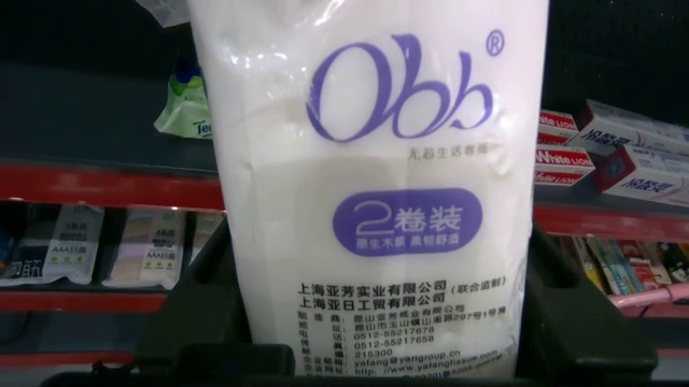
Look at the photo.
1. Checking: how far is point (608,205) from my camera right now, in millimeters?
465 millimeters
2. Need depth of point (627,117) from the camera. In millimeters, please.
498 millimeters
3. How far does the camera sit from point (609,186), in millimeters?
464 millimeters
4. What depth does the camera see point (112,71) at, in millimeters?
418 millimeters
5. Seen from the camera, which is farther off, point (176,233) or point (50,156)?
point (176,233)
